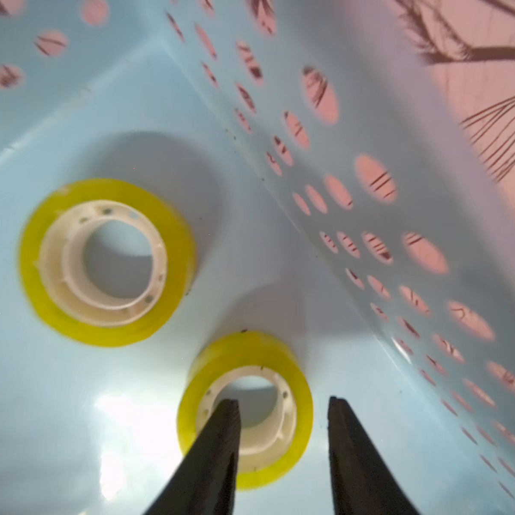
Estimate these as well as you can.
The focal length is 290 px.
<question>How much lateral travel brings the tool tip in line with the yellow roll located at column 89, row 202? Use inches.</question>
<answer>left by 2 in</answer>
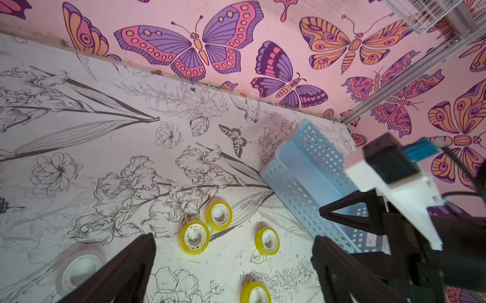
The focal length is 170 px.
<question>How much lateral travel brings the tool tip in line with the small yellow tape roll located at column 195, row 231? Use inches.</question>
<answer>left by 3 in</answer>
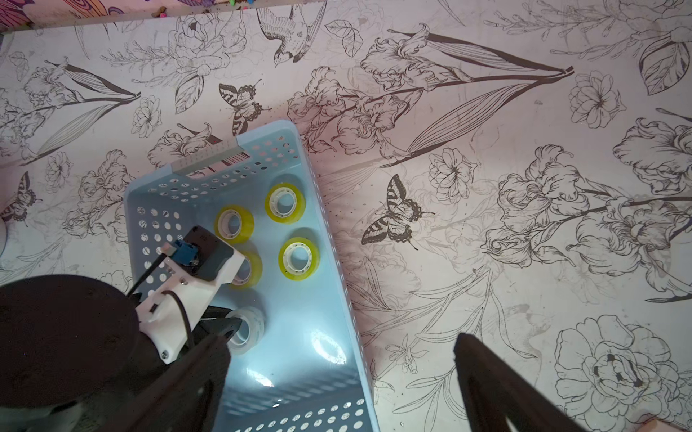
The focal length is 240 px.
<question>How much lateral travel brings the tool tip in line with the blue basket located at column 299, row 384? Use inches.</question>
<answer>left by 2 in</answer>
